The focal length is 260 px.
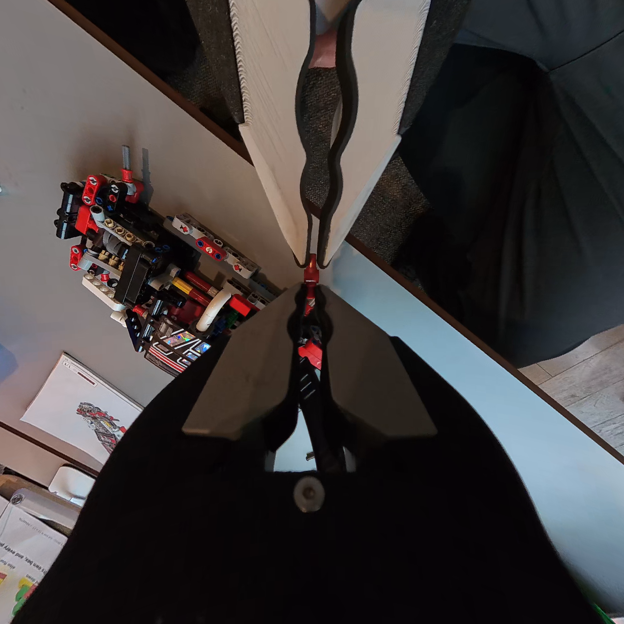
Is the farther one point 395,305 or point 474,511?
point 395,305

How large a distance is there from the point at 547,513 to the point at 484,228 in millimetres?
364

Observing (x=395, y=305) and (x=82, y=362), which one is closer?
(x=395, y=305)

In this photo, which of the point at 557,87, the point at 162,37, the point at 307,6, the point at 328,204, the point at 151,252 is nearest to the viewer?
the point at 307,6

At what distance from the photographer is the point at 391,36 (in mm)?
85

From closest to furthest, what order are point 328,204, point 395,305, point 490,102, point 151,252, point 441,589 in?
1. point 441,589
2. point 328,204
3. point 151,252
4. point 395,305
5. point 490,102

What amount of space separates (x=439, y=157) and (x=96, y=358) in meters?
0.515

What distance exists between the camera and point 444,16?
0.275ft

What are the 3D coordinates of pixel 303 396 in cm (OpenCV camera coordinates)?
(-0.6, 6.0, 18.7)

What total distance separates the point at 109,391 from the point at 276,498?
392mm

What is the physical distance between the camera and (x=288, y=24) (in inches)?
3.19

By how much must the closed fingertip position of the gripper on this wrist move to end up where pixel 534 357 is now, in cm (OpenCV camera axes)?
(29.7, 7.6, 19.8)

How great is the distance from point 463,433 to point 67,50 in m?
0.303

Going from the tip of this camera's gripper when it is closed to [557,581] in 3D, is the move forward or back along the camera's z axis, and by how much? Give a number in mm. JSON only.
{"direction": "back", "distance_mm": 109}

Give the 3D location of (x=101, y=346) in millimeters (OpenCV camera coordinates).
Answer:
(-244, 41, 305)

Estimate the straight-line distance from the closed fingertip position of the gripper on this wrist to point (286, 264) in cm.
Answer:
7.4

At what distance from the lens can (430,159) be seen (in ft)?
1.214

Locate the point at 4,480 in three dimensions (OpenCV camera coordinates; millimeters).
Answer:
(-461, 252, 392)

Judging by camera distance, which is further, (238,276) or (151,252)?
(238,276)

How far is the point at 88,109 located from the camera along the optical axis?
0.187 metres

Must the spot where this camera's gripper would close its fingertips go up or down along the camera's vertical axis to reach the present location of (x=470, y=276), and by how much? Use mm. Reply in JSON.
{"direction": "up", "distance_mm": 39}

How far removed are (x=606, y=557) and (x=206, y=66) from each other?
1.227 meters

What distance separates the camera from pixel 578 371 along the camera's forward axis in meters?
0.950

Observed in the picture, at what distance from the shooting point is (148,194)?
21.0cm

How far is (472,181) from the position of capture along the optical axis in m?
0.357

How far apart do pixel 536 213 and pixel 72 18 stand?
1.422 ft

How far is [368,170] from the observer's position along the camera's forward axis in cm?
10.7
